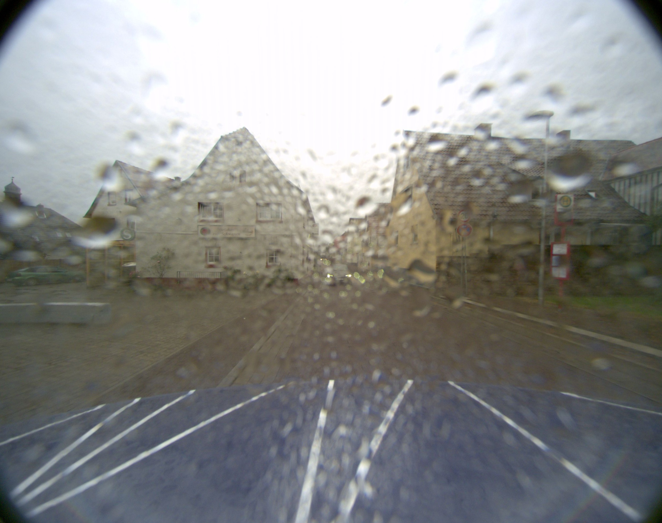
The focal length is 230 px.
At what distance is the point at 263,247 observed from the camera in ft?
47.1

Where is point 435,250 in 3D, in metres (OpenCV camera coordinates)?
(5.39, -0.71, 12.17)

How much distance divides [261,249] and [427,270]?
9.92 meters

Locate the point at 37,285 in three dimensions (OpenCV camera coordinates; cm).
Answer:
(-2162, 153, 1705)

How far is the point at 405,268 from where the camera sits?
1638 cm

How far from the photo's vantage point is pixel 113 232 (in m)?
22.5

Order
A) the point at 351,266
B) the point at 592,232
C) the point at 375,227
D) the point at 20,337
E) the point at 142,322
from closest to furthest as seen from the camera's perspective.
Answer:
the point at 20,337, the point at 142,322, the point at 592,232, the point at 375,227, the point at 351,266

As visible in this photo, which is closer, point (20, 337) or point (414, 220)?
point (20, 337)

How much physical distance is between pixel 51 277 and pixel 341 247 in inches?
2642

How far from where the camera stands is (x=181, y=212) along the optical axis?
47.0 ft

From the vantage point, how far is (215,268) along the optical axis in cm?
1439

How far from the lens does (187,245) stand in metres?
14.3

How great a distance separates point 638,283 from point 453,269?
642 cm

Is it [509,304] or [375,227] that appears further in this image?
[375,227]

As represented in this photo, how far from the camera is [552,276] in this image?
6.64 meters

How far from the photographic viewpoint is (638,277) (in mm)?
9035

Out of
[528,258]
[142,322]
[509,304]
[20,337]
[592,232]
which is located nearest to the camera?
[20,337]

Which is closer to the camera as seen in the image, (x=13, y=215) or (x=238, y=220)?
(x=238, y=220)

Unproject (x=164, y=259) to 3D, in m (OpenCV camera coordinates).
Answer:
(-10.25, -0.28, 14.22)

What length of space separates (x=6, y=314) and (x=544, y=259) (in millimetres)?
14602

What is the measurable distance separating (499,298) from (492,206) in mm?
5577

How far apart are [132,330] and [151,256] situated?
11006 mm

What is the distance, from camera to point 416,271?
14.5m
